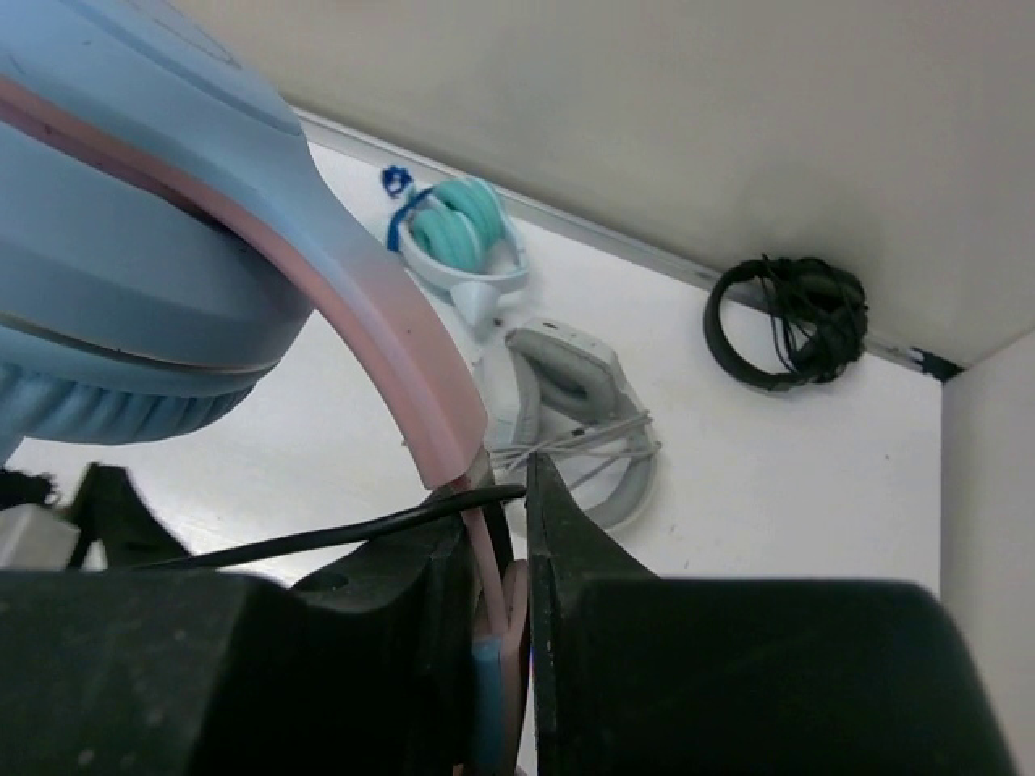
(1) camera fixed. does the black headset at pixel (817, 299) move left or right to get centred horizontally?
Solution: left
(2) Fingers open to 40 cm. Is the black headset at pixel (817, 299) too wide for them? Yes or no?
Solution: no
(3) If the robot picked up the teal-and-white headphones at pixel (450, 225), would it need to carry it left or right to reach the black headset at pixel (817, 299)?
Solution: right
